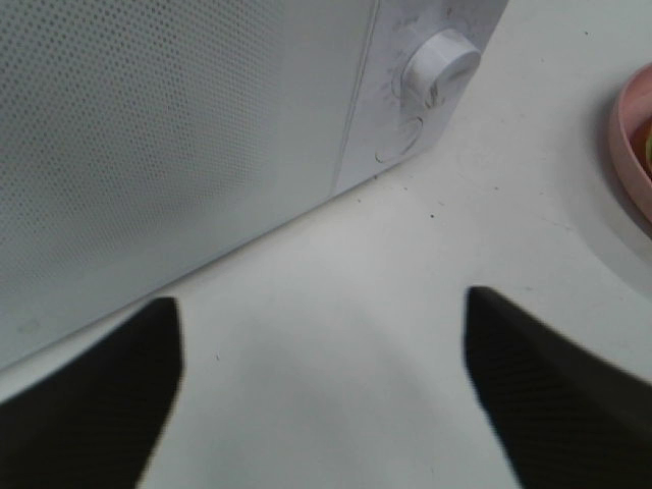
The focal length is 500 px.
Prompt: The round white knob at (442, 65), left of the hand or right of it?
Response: right

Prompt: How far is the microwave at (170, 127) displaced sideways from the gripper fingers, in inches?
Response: Best guess: 2.2 inches left.

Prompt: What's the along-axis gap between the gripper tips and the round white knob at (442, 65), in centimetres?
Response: 14.4 centimetres.

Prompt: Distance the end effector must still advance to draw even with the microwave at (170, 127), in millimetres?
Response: About 86 millimetres, forward only.

